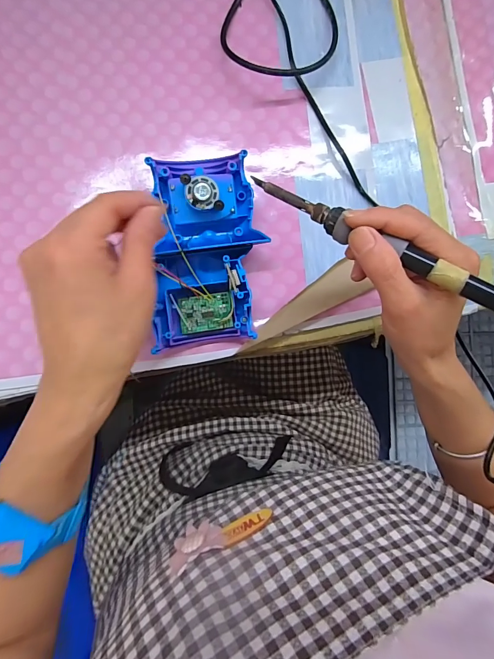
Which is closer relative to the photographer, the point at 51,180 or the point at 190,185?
the point at 190,185

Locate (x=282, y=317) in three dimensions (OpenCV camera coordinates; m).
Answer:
(0.033, -0.013, 0.320)

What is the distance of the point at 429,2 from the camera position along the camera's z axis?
321mm

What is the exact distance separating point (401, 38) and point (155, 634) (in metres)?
0.497

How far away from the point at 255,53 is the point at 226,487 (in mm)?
424

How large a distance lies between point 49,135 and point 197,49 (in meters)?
0.155

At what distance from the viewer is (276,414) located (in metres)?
0.485

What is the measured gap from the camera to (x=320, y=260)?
330 millimetres

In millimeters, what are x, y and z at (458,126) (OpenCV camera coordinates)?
(215, -206, 329)

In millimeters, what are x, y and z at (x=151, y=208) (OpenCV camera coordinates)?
(-59, -78, 228)

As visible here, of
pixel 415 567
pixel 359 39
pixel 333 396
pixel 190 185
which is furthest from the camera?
pixel 333 396

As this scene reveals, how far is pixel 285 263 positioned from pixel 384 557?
225mm

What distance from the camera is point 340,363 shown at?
21.46 inches

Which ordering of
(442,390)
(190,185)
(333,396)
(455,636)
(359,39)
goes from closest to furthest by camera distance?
(455,636), (442,390), (190,185), (359,39), (333,396)

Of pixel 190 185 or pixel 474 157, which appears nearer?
pixel 190 185

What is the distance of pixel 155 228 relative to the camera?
232 mm

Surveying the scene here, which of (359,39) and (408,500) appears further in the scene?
(359,39)

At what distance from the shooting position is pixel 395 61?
0.321m

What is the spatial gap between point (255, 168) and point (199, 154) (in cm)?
5.2

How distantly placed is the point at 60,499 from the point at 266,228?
0.806 feet

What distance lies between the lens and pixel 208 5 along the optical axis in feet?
1.037

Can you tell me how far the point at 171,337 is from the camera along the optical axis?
12.00 inches

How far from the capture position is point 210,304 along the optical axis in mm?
310
